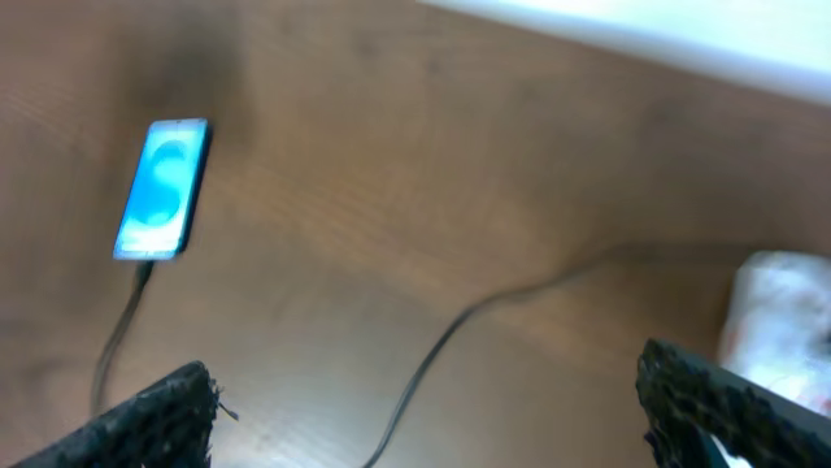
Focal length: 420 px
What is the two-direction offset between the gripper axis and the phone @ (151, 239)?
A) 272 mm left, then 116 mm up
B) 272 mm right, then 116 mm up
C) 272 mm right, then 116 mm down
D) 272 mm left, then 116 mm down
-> D
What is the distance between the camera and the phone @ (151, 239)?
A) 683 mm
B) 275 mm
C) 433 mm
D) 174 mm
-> C
